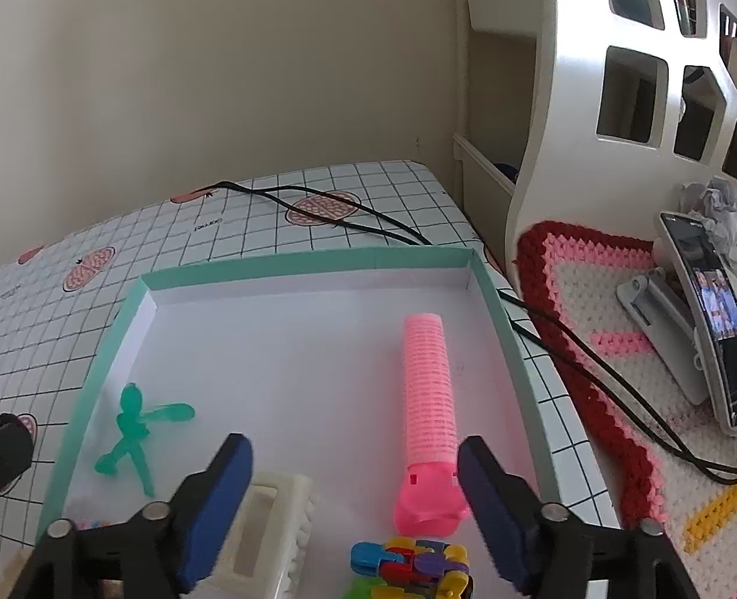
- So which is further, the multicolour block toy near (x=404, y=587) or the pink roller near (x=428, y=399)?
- The pink roller, by depth.
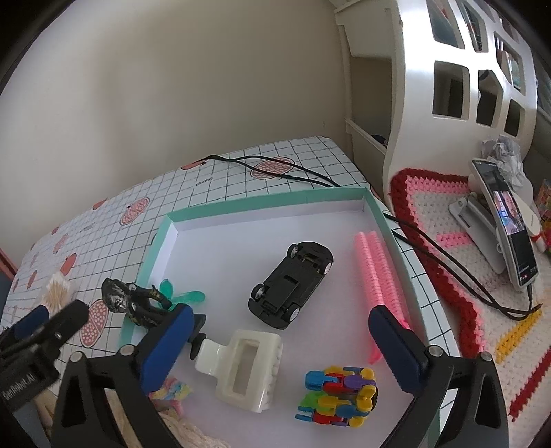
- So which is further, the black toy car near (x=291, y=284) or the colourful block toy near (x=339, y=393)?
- The black toy car, by depth.
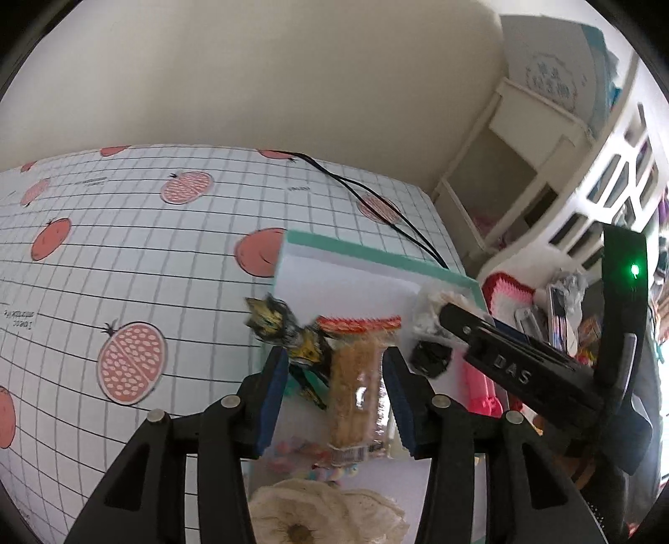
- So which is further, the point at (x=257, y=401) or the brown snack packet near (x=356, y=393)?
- The brown snack packet near (x=356, y=393), by depth.
